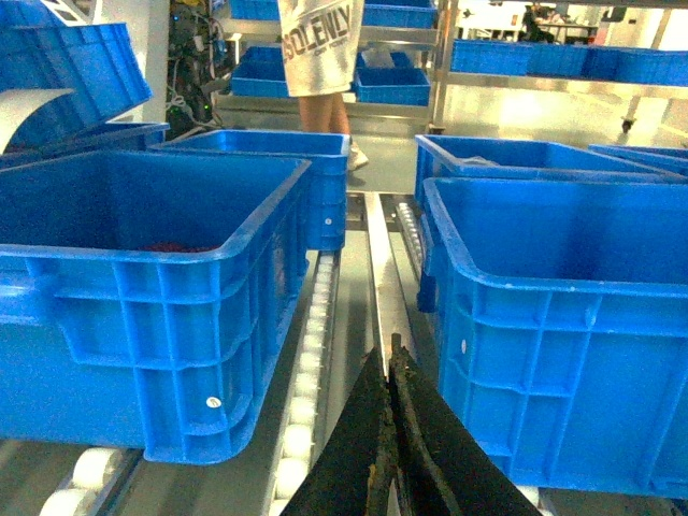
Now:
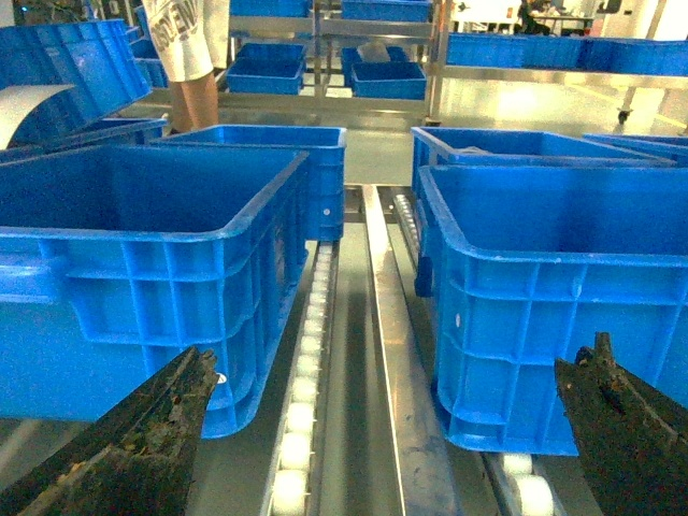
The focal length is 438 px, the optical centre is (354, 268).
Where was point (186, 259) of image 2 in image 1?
[180, 281]
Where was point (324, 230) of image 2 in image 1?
[325, 240]
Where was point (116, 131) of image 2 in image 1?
[118, 135]
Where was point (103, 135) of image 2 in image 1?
[104, 140]
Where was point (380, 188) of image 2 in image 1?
[382, 196]
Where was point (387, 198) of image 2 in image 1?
[390, 206]
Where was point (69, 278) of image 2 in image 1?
[57, 299]
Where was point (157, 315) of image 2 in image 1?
[149, 337]
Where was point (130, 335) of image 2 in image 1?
[121, 358]
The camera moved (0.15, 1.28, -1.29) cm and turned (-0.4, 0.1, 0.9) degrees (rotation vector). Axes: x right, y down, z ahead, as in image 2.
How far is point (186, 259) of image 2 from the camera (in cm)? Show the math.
In image 1: (180, 281)
Lens distortion: small
With the camera's turn undone = (180, 281) rotated by (0.4, -0.1, -0.9) degrees = (179, 281)
Parallax in y = 281 - 259 = 22 px
Pixels from centre = 281 - 268 = 13 px
Depth = (focal length * move down - pixels from centre * move ahead) / parallax = (438 * 1.28 - 13 * (-1.29)) / 22 = (560.64 - (-16.77)) / 22 = 577.41 / 22 = 26.2 cm
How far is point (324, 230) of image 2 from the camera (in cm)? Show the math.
In image 1: (325, 240)
Lens distortion: small
With the camera's turn undone = (325, 240) rotated by (0.4, -0.1, -0.9) degrees = (324, 237)
Parallax in y = 237 - 230 = 7 px, too small to triangulate
Depth by eye ≈ 76.0 cm
